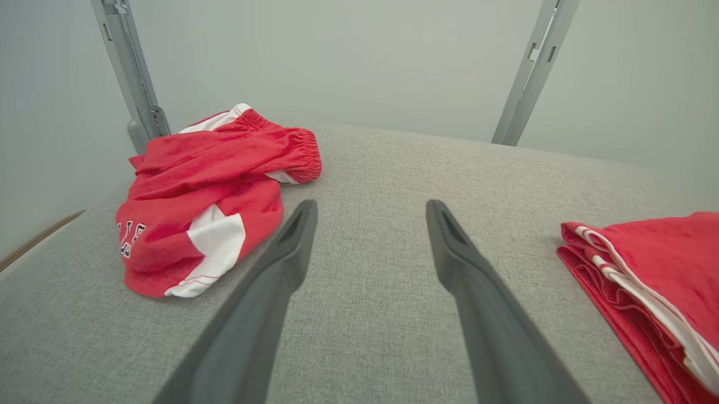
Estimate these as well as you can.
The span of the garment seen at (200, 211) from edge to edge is 17.7 centimetres.
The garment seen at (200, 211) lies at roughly 21.9 centimetres from the camera.
